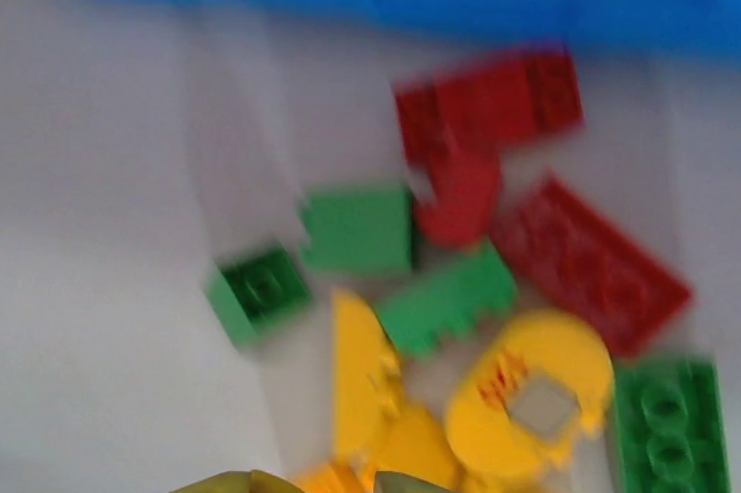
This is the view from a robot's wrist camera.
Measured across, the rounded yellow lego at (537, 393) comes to 0.04 meters.
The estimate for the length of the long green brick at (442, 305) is 0.05 meters.
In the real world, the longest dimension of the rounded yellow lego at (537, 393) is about 0.06 meters.
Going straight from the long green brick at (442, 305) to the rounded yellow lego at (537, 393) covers 0.04 meters.
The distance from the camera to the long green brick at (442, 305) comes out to 0.19 meters.
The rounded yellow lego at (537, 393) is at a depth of 0.18 meters.
